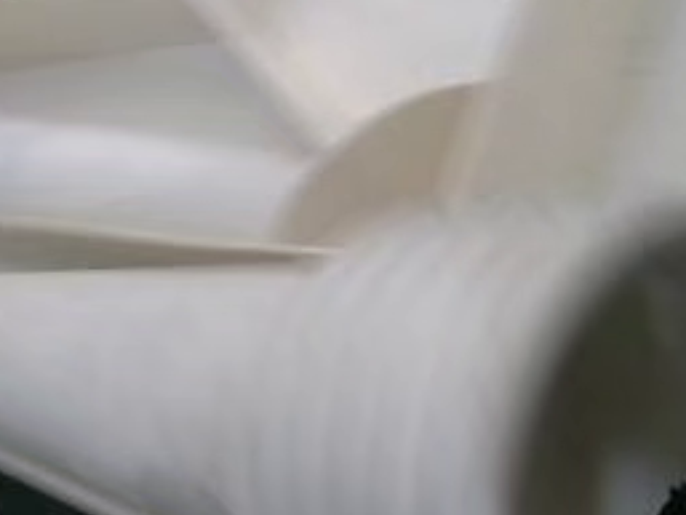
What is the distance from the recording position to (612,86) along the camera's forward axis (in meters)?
0.152

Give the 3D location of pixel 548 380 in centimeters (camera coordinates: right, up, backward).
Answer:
(1.6, -1.0, -8.7)

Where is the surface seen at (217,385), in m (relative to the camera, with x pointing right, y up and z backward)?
(-0.014, -0.014, -0.118)

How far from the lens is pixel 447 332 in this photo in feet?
0.293

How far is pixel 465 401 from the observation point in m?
0.085

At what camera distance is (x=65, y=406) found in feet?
0.514

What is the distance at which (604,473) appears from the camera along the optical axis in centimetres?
9.5

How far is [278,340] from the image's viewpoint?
0.356 ft

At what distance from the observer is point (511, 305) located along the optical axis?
8.7 centimetres

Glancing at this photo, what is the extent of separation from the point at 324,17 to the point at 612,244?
0.154 m

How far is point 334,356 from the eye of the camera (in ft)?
0.325

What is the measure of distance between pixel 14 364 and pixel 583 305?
10.9cm

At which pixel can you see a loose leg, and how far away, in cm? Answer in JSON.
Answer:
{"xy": [473, 462], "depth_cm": 8.4}
